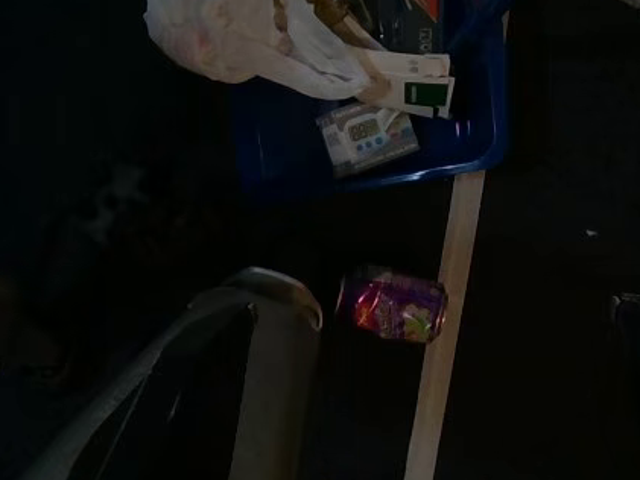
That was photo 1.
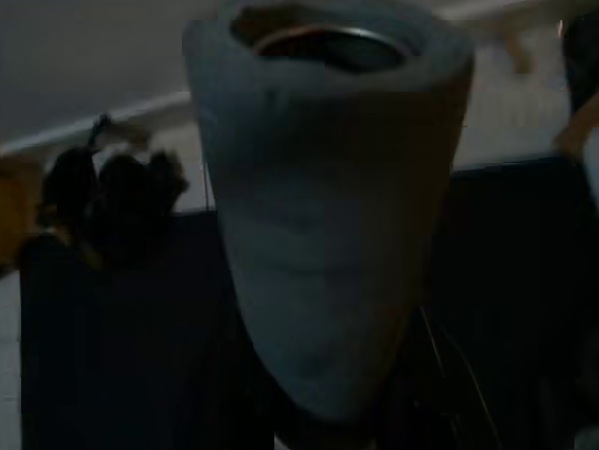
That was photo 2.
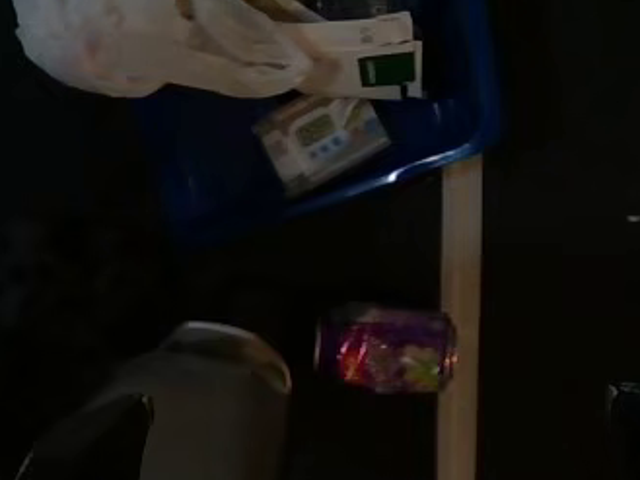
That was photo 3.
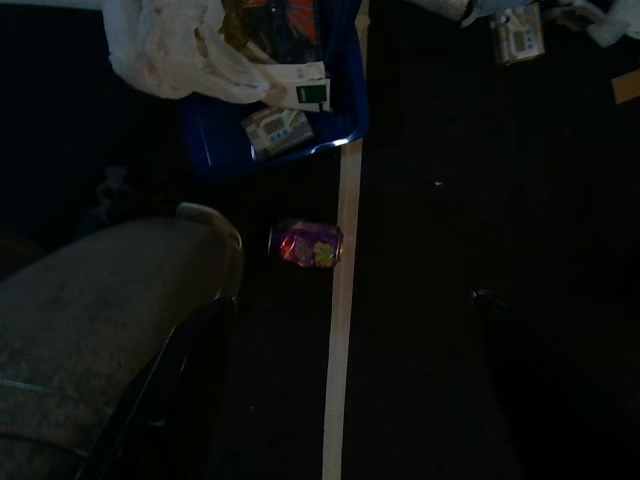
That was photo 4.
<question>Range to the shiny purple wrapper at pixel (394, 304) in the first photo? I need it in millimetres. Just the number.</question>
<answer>584</answer>
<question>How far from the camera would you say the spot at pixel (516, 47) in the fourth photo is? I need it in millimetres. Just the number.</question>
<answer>567</answer>
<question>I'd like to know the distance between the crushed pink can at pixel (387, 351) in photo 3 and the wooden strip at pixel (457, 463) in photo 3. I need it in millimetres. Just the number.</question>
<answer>132</answer>
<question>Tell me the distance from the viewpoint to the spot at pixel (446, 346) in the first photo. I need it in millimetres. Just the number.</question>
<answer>634</answer>
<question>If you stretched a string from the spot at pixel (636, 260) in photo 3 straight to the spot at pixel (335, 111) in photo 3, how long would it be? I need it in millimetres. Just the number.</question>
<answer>270</answer>
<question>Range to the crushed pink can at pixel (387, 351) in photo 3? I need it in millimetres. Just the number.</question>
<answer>580</answer>
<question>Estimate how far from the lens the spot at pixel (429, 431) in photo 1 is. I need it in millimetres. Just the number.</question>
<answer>646</answer>
